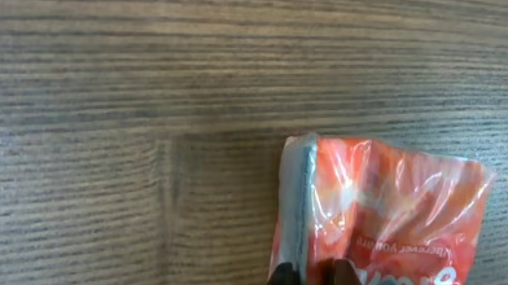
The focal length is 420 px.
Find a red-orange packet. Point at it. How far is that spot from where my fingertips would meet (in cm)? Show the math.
Where the fingertips would meet: pixel (311, 284), depth: about 9.5 cm
Red-orange packet: pixel (382, 204), depth: about 10.3 cm
Ahead = object depth - fingertip depth = 10.3 - 9.5 = 0.8 cm
Right of the fingertips: about 1.7 cm
Down from the fingertips: about -1.7 cm
Straight-line distance = sqrt(ahead^2 + right^2 + down^2) = sqrt(0.8^2 + 1.7^2 + (-1.7)^2) = 2.5 cm
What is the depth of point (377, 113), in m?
0.130
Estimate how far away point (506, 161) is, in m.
0.149
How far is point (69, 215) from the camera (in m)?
0.098
